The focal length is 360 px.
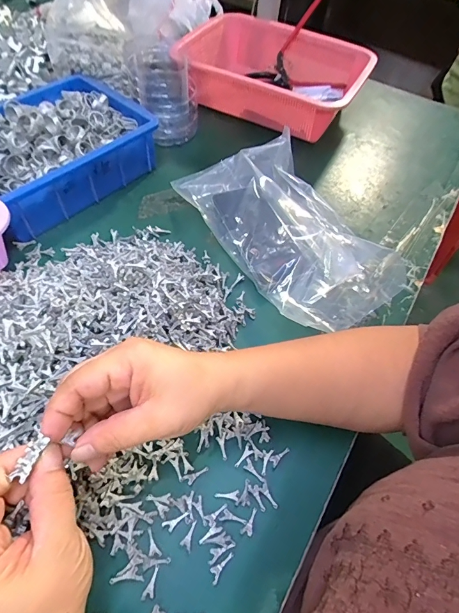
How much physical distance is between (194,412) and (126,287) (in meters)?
0.164

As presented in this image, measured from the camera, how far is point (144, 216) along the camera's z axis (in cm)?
47.7

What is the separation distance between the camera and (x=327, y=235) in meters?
0.455

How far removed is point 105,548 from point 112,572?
0.055 ft

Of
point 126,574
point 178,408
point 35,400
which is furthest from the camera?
point 35,400

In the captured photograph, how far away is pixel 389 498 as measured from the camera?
0.237 m

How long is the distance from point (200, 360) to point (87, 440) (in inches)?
3.30

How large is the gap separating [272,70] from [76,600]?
2.503 ft

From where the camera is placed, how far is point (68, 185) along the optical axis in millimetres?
436

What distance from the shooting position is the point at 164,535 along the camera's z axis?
28.1cm

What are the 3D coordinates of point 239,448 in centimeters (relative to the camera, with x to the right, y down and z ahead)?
(0.9, 12.6, 32.1)

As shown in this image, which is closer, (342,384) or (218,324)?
(342,384)

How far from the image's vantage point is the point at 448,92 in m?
1.068

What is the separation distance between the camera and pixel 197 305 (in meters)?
0.368

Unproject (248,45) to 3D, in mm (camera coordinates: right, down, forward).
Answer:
(35, -472, 654)

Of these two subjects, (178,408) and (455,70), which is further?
(455,70)

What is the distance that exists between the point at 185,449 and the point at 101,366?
0.141 m

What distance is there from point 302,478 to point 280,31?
0.692 metres

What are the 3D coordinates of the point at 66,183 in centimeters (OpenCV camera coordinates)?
(-19.6, -14.7, 43.2)

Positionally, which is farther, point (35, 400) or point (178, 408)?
point (35, 400)

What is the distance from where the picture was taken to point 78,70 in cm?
52.4

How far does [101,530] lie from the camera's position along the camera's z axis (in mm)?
276

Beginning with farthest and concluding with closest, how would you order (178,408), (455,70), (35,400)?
(455,70) > (35,400) > (178,408)
